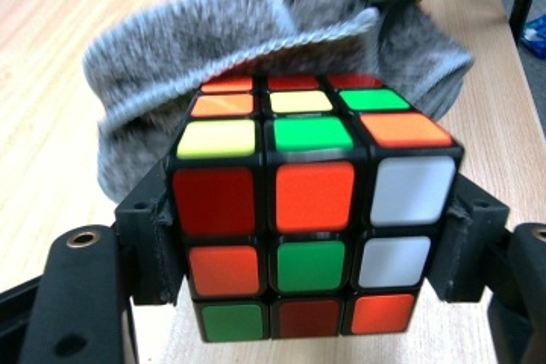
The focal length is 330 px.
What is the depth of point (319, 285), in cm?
8.3
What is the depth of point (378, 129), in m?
0.07
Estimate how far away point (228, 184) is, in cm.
6.8
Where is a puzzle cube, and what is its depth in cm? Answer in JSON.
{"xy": [310, 220], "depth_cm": 7.4}
